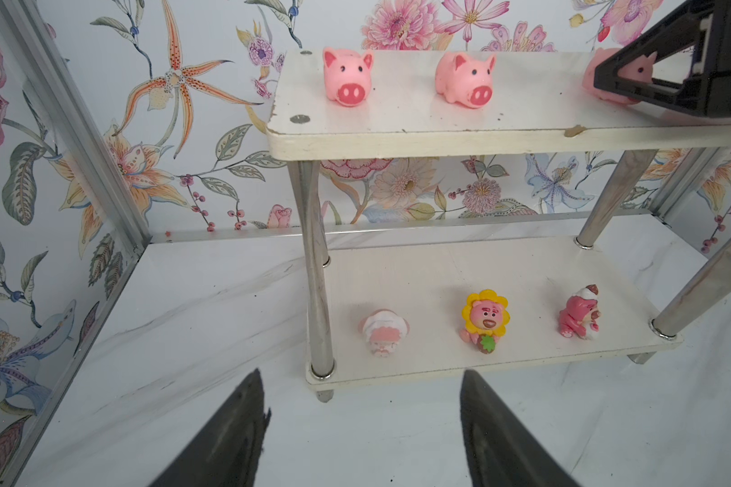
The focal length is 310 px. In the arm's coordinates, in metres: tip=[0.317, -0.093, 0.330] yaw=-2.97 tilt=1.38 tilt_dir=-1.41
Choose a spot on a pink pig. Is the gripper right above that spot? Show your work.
Pink pig: at (348, 68)
Where the gripper would land: below the image
Error right in the image ~ -0.011 m
Error up in the image ~ 0.156 m
Image right, in the arm's axes = (cos(yaw), sin(yaw)) = (cos(-2.97), sin(-2.97)) = (-0.985, -0.171)
Image up, in the arm's axes = (-sin(yaw), cos(yaw)) = (0.171, -0.985)
Move = error right * image right + error up * image up = -0.011 * (-0.985, -0.171) + 0.156 * (0.171, -0.985) = (0.038, -0.152) m
New position = tip + move = (0.317, -0.093) + (0.038, -0.152) = (0.355, -0.245) m
Distance to move = sqrt(0.038**2 + (-0.152)**2) = 0.157 m
Lined up (within 0.02 m)? 0.157 >= 0.02, so no
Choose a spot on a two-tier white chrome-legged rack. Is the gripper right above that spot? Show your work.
Two-tier white chrome-legged rack: at (541, 115)
Where the gripper would land: below the image
Error right in the image ~ 0.116 m
Error up in the image ~ 0.150 m
Image right, in the arm's axes = (cos(yaw), sin(yaw)) = (cos(-2.97), sin(-2.97)) = (-0.985, -0.171)
Image up, in the arm's axes = (-sin(yaw), cos(yaw)) = (0.171, -0.985)
Move = error right * image right + error up * image up = 0.116 * (-0.985, -0.171) + 0.150 * (0.171, -0.985) = (-0.089, -0.168) m
New position = tip + move = (0.317, -0.093) + (-0.089, -0.168) = (0.228, -0.261) m
Distance to move = sqrt((-0.089)**2 + (-0.168)**2) = 0.190 m
Lined up (within 0.02 m)? 0.190 >= 0.02, so no
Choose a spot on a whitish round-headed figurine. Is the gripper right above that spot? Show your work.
Whitish round-headed figurine: at (384, 328)
Where the gripper would land: below the image
Error right in the image ~ 0.035 m
Error up in the image ~ 0.152 m
Image right, in the arm's axes = (cos(yaw), sin(yaw)) = (cos(-2.97), sin(-2.97)) = (-0.985, -0.171)
Image up, in the arm's axes = (-sin(yaw), cos(yaw)) = (0.171, -0.985)
Move = error right * image right + error up * image up = 0.035 * (-0.985, -0.171) + 0.152 * (0.171, -0.985) = (-0.008, -0.156) m
New position = tip + move = (0.317, -0.093) + (-0.008, -0.156) = (0.309, -0.249) m
Distance to move = sqrt((-0.008)**2 + (-0.156)**2) = 0.156 m
Lined up (within 0.02 m)? 0.156 >= 0.02, so no
